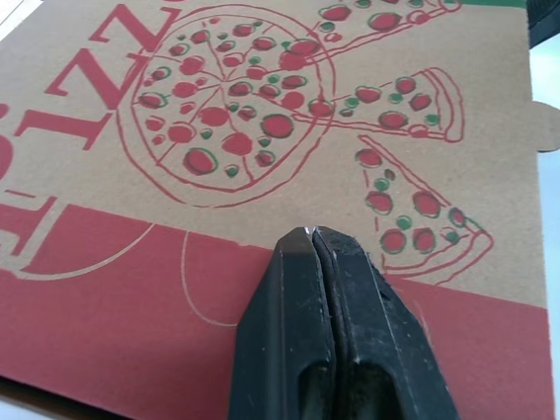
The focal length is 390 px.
(1) How far back is pixel (445, 69) relative to pixel (6, 317), as seen by the camera? Round it.
Solution: 4 cm
(2) How far does the camera sit from pixel (200, 354)? Round it.
Solution: 9 cm
(3) Checking: how far is pixel (456, 119) from my camera right now? Round it.
Solution: 12 cm
